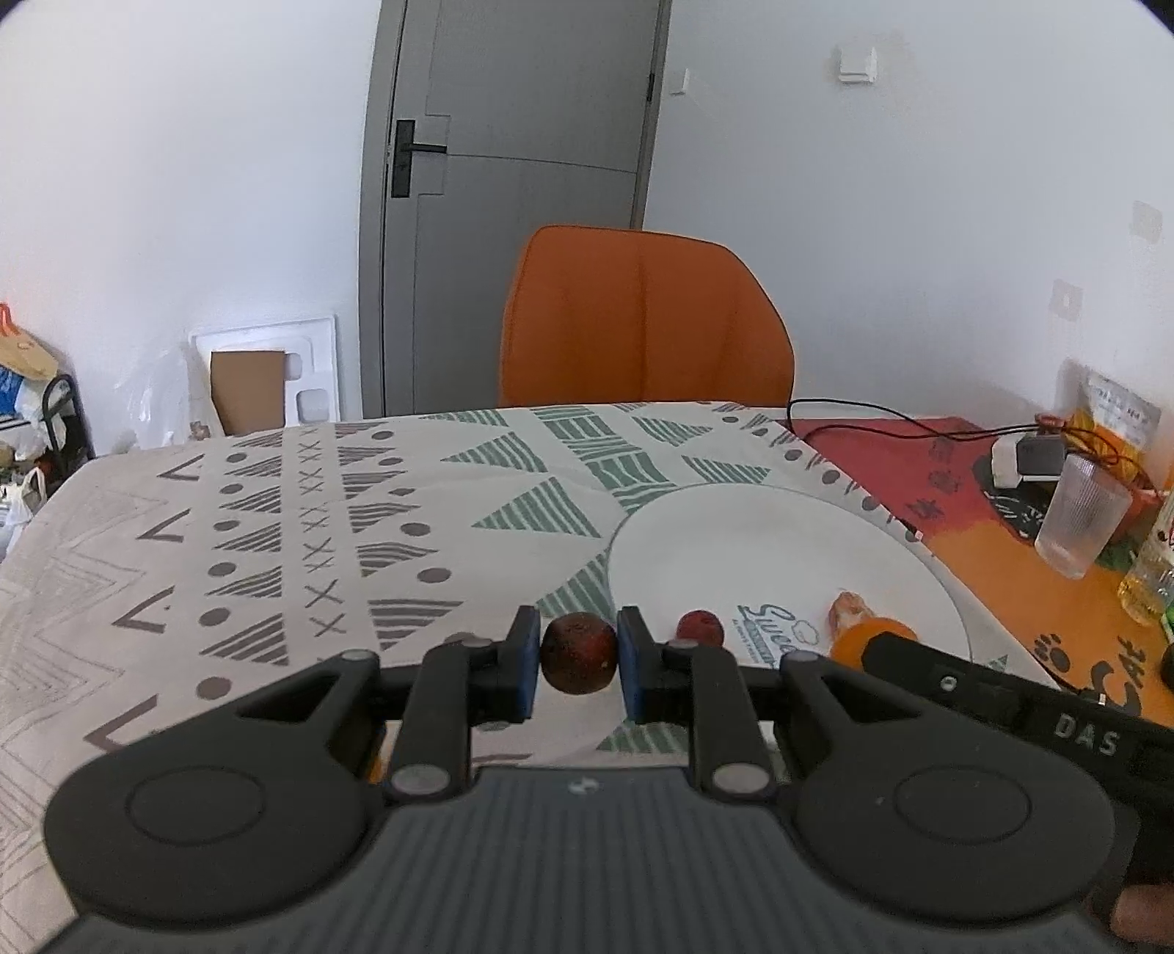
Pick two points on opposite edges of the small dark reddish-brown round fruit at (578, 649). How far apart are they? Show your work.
True span ≈ 2.1 cm
Edge pixels: (578, 611), (578, 695)
Apparent span = 695 − 611 = 84 px
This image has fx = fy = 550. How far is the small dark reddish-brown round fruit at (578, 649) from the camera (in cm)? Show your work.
Depth = focal length × true span / apparent span = 550 × 2.1 / 84 = 13.8 cm
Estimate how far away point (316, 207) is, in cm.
125.9
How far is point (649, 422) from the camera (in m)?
0.51
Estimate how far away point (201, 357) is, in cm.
129.1
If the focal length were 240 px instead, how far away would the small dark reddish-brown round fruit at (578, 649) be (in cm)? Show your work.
Depth = focal length × true span / apparent span = 240 × 2.1 / 84 = 6.0 cm
